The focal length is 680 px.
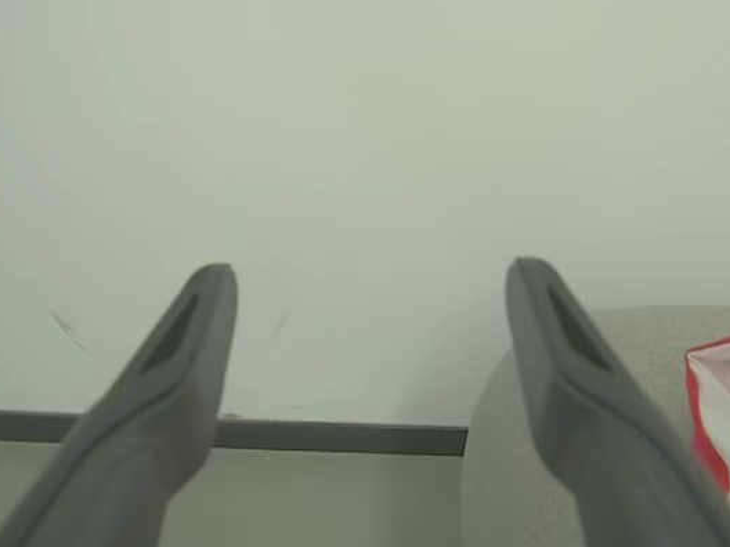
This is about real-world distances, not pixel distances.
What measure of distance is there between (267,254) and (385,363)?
0.202m

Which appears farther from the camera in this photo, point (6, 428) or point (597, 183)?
point (6, 428)

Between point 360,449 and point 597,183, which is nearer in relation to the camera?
point 597,183

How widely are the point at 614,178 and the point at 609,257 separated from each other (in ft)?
0.298

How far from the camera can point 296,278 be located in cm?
79.7

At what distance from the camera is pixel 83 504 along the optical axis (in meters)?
0.067

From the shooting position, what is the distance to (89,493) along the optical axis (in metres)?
0.068

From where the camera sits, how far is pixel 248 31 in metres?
0.676

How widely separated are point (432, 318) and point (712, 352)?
17.86 inches

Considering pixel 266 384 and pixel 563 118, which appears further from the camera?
pixel 266 384

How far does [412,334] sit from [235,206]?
0.846 ft

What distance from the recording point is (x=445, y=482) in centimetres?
87.7

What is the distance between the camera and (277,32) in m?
0.676

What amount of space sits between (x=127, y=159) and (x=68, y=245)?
0.439ft

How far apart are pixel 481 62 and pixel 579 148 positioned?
0.134 meters

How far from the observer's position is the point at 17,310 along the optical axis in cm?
82.6

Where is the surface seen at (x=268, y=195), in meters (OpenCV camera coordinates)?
(-0.105, -0.085, 0.751)

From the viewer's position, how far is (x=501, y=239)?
0.762 m

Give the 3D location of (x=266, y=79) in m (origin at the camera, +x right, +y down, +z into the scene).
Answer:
(-0.099, -0.193, 0.696)

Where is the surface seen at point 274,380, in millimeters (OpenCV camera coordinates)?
(-115, 136, 866)

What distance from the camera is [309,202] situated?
75.3 cm
